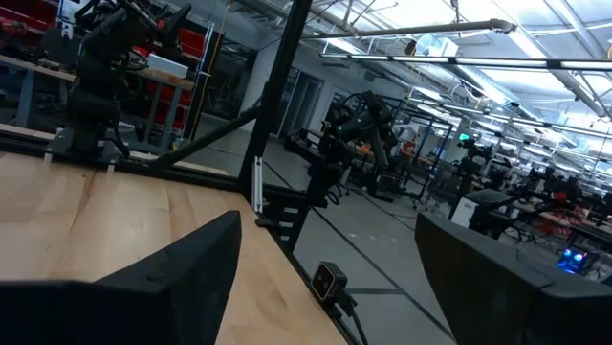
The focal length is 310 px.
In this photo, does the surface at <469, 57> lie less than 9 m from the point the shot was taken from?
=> yes
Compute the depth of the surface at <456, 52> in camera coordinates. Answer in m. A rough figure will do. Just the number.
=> 5.1
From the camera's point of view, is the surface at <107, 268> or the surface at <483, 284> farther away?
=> surface at <107, 268>
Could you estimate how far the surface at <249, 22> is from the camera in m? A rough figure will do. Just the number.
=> 5.1
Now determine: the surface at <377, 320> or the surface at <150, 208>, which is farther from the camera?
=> surface at <377, 320>
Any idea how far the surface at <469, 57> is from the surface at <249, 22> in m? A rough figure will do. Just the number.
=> 3.6
